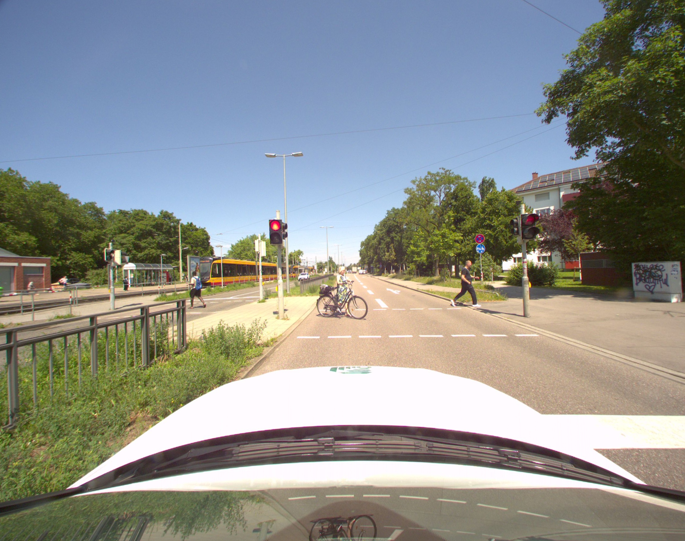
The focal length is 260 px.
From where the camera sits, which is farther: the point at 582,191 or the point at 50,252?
the point at 50,252

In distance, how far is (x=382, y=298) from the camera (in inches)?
535

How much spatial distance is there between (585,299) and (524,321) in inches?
205

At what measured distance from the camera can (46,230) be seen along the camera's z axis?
48597 mm

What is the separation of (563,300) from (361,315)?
8210 mm

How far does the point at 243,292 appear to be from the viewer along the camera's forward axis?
879 inches

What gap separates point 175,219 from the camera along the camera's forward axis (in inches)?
2185

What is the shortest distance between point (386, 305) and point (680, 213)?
11868mm

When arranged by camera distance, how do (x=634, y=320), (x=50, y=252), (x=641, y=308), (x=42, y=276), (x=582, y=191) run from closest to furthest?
(x=634, y=320) < (x=641, y=308) < (x=582, y=191) < (x=42, y=276) < (x=50, y=252)

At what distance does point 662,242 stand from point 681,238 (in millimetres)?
776

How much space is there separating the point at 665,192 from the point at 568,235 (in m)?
16.8

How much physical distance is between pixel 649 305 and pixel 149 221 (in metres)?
67.6

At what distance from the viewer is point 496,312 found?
27.8ft

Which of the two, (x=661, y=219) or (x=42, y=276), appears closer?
(x=661, y=219)

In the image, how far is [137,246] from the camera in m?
57.0

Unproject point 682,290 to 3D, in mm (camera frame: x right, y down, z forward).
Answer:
(13296, 841, 10175)

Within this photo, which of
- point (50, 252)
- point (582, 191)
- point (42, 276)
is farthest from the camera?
point (50, 252)

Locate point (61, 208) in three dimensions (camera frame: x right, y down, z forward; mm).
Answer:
(-63978, -13515, 57449)

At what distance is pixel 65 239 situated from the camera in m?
58.8

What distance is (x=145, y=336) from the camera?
384 cm

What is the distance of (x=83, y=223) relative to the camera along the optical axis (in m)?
62.2

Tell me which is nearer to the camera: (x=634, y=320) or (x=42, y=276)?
(x=634, y=320)

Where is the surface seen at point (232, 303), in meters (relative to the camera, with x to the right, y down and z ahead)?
(-6.06, 1.81, 13.49)
